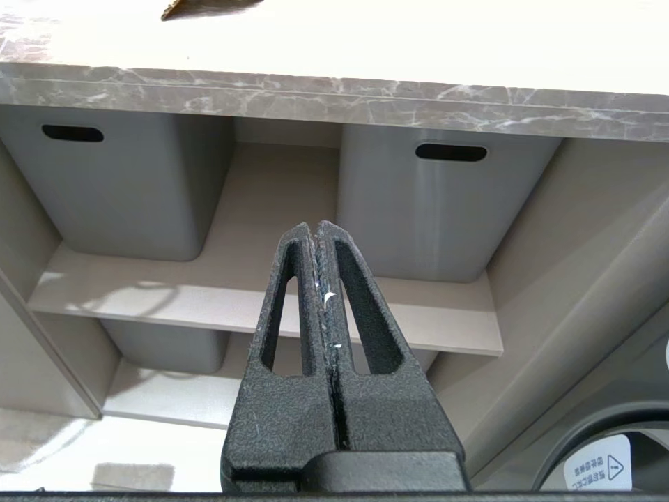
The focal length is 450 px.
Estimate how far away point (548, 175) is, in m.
0.53
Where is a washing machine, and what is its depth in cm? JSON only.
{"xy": [626, 434], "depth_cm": 36.7}
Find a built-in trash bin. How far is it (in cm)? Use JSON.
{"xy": [437, 185], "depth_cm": 54.2}
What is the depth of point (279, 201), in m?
0.84
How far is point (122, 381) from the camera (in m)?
1.04
